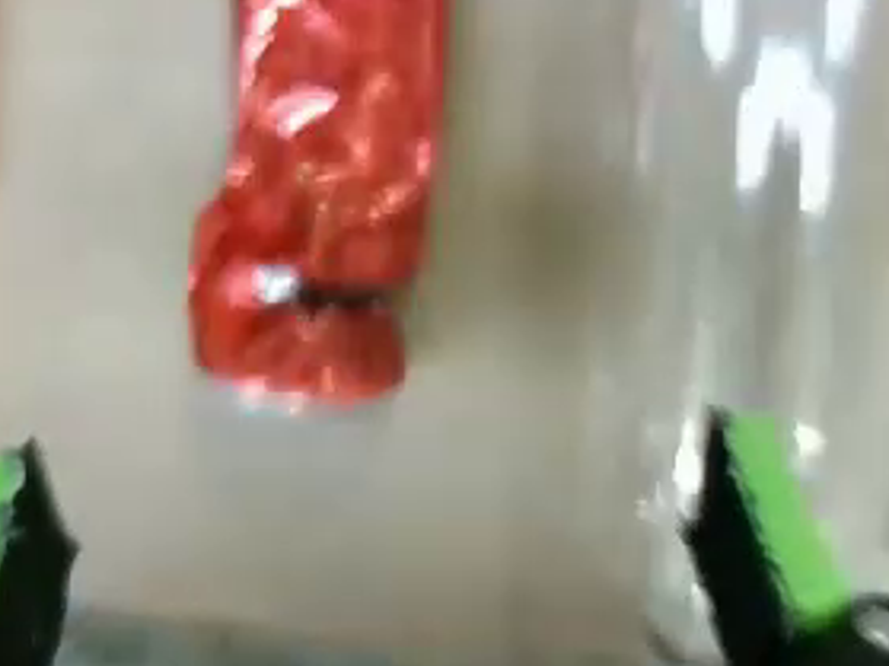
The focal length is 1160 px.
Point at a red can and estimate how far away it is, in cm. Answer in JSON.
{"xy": [310, 240], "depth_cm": 25.5}
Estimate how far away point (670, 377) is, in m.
0.302
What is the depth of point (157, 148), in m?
0.304
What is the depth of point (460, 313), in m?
0.304
